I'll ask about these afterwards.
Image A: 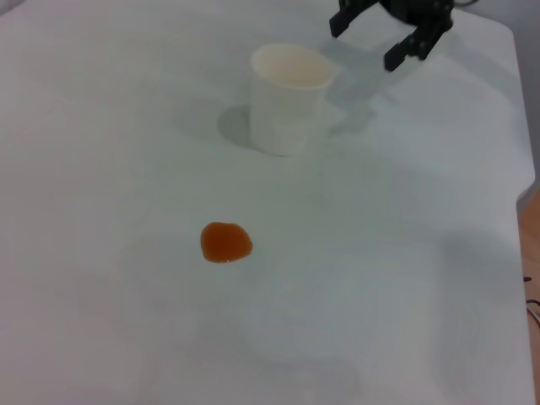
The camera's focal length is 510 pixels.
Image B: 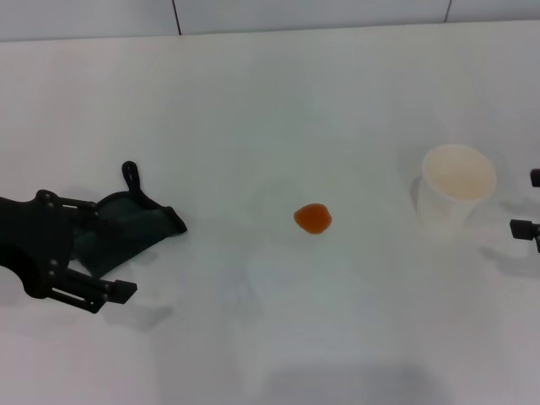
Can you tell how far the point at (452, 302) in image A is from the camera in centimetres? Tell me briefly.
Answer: The point at (452, 302) in image A sits about 39.6 centimeters away.
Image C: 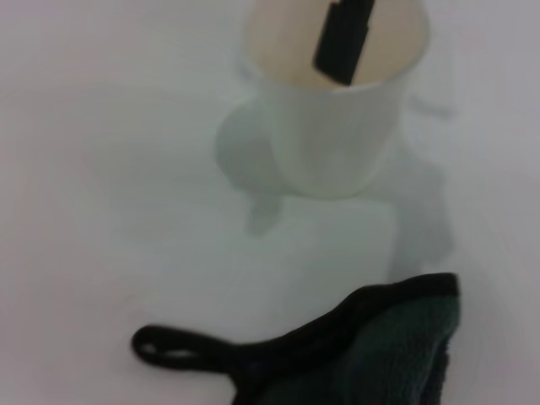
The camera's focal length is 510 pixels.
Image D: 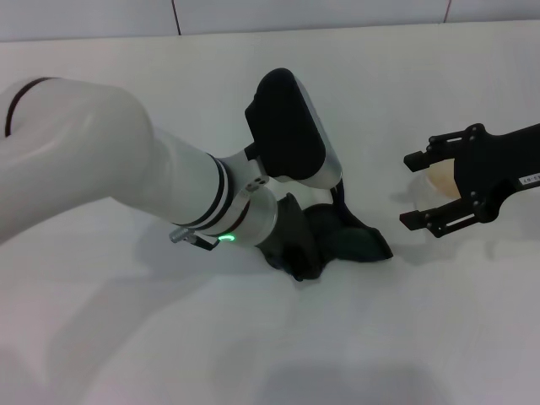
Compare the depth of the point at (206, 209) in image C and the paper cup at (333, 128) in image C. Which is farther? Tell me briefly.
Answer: The point at (206, 209) in image C is further.
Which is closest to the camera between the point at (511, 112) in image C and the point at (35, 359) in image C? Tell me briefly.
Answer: The point at (35, 359) in image C, by the look of it.
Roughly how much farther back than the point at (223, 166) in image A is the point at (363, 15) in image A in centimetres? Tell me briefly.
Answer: Around 28.3 centimeters deeper.
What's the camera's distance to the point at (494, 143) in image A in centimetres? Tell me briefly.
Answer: It's about 56.5 centimeters away.
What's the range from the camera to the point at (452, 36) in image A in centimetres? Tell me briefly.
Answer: Estimated at 74.5 centimeters.
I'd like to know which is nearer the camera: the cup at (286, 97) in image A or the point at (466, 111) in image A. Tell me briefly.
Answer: The cup at (286, 97) in image A is in front.
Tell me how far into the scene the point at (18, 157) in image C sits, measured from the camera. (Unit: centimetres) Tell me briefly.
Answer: I'd say 26.9 centimeters.
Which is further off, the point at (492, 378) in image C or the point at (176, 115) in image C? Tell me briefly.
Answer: That's the point at (176, 115) in image C.
